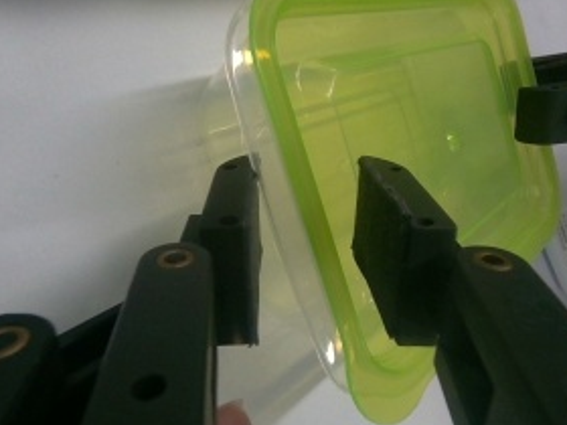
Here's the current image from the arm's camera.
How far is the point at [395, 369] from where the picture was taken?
98 mm
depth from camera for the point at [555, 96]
163 mm
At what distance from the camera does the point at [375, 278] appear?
94 mm
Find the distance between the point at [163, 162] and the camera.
129 mm
